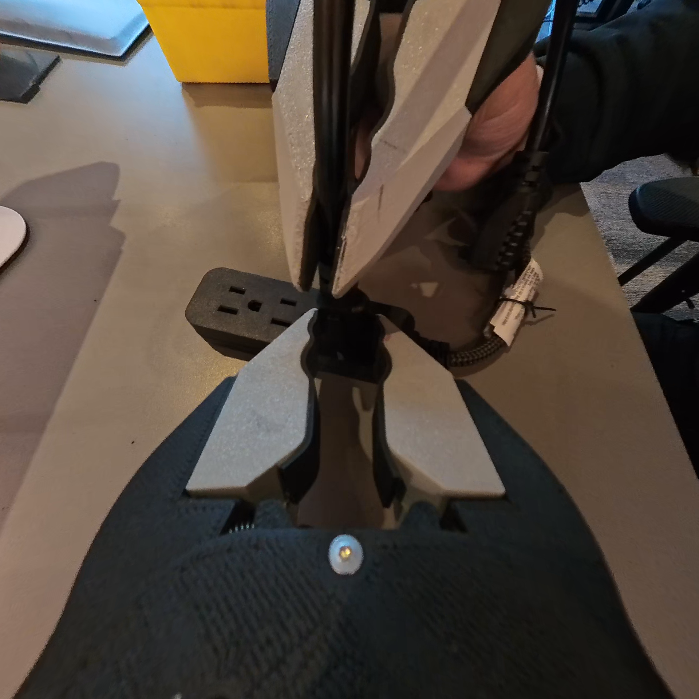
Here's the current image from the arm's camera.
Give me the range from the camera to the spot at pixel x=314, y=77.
approximately 2.5 in
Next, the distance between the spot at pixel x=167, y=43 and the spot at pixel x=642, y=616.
approximately 18.7 in
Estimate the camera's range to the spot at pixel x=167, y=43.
approximately 9.5 in
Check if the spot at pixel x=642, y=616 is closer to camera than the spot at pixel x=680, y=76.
yes
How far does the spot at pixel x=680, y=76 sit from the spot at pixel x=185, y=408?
approximately 14.4 in
